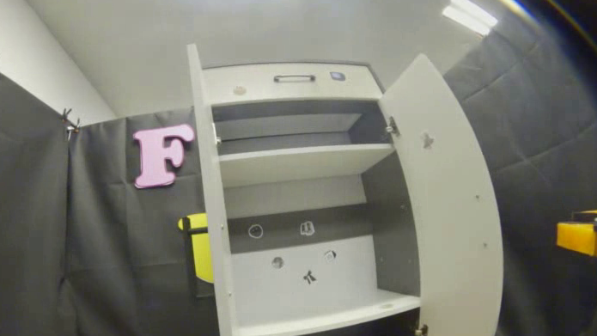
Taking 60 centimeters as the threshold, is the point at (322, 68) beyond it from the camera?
yes
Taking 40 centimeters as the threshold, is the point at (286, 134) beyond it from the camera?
yes
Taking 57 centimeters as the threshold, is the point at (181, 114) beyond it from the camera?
yes
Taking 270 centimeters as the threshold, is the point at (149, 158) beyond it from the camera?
no
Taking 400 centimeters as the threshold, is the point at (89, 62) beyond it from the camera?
no
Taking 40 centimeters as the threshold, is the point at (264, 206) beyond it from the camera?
yes
